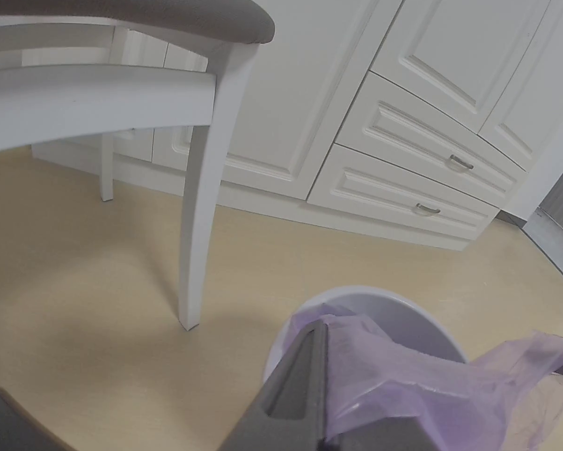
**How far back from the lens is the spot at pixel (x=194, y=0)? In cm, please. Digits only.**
9.1

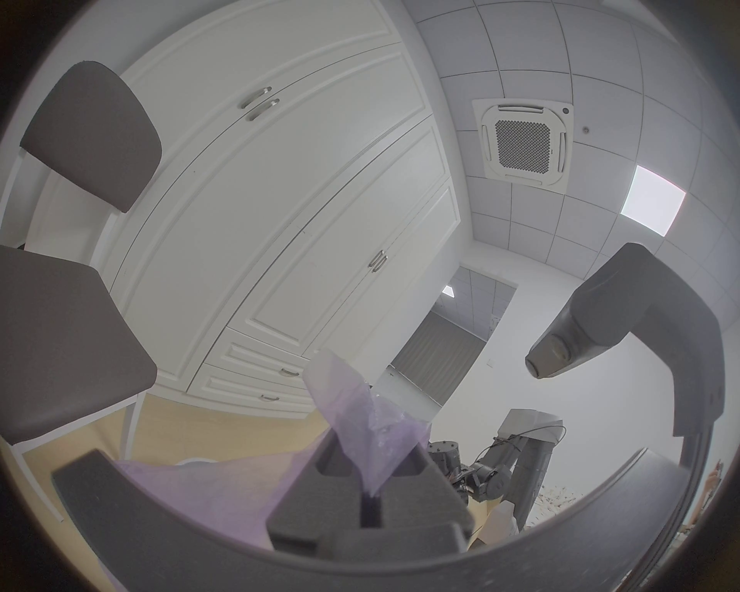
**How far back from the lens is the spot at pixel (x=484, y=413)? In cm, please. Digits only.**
190.4

